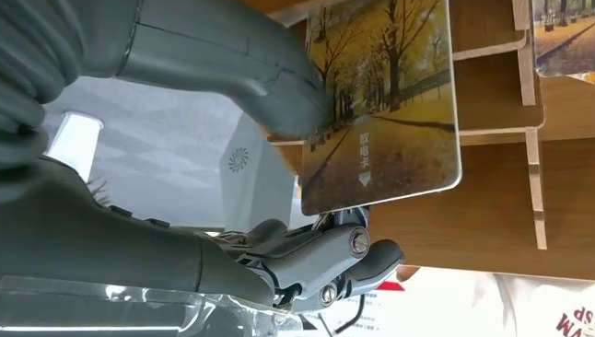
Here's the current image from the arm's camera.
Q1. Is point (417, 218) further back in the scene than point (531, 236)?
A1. Yes.

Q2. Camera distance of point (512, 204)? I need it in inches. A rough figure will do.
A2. Approximately 8 in.

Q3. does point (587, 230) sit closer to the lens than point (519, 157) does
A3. Yes.

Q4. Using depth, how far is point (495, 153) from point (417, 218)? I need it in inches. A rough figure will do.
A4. Approximately 2 in.

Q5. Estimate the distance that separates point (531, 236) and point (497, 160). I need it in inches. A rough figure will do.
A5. Approximately 2 in.

